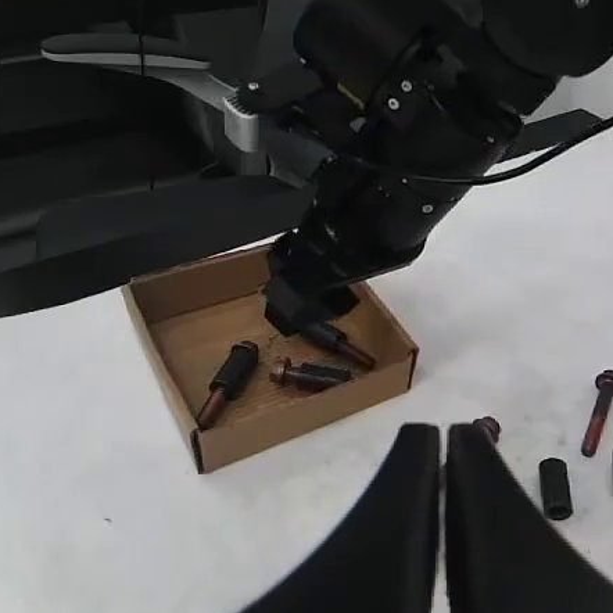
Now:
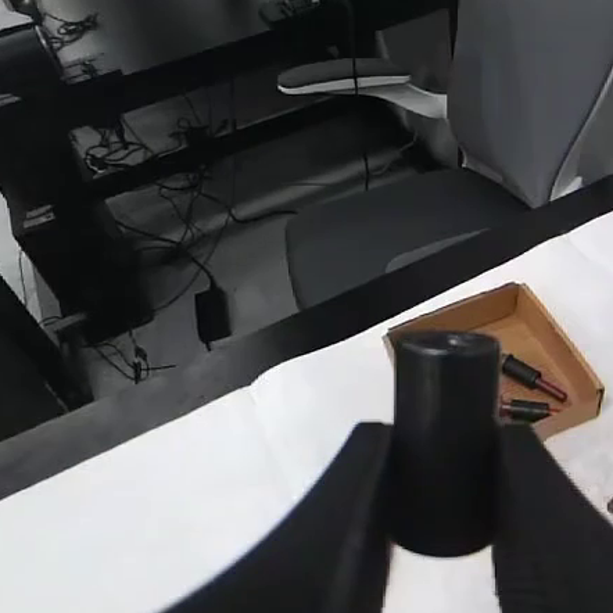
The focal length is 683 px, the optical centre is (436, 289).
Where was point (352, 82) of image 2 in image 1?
[138, 58]
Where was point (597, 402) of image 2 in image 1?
[408, 368]
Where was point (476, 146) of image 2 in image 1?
[282, 143]
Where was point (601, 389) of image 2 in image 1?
[414, 349]
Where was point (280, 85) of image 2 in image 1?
[46, 50]
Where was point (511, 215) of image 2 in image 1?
hidden
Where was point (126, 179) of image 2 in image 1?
out of view
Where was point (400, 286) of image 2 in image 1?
[162, 243]
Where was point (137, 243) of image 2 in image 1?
out of view
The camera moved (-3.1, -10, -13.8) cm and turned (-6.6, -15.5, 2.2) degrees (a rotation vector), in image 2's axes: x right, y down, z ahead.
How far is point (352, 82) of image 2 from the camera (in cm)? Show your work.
In image 1: (138, 58)
Lens distortion: small
Without the rotation = (138, 58) rotated by (6.6, 15.5, -2.2) degrees = (322, -4)
Disparity in y = -4 - 82 = -86 px
Pixels from centre = -4 - 289 = -293 px
Depth = (focal length * move down - pixels from centre * move ahead) / disparity = (683 * (-10) - (-293) * (-13.8)) / (-86) = (-6830 - 4043.4) / (-86) = -10873.4 / (-86) = 126.4 cm
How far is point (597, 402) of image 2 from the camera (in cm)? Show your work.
In image 1: (408, 368)
Lens distortion: small
Without the rotation = (408, 368) rotated by (6.6, 15.5, -2.2) degrees = (597, 287)
Disparity in y = 287 - 402 = -115 px
Pixels from centre = 287 - 289 = -2 px
Depth = (focal length * move down - pixels from centre * move ahead) / disparity = (683 * (-10) - (-2) * (-13.8)) / (-115) = (-6830 - 27.6) / (-115) = -6857.6 / (-115) = 59.6 cm
